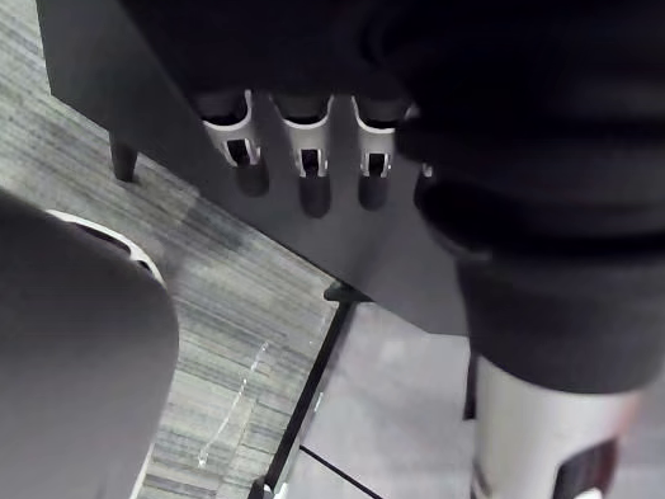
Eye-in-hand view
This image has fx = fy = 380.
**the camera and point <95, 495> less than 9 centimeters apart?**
No

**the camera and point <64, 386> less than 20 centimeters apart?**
Yes

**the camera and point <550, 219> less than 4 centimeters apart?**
No

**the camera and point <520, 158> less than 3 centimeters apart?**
No

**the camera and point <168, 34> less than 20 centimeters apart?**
Yes

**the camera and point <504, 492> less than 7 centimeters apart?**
No

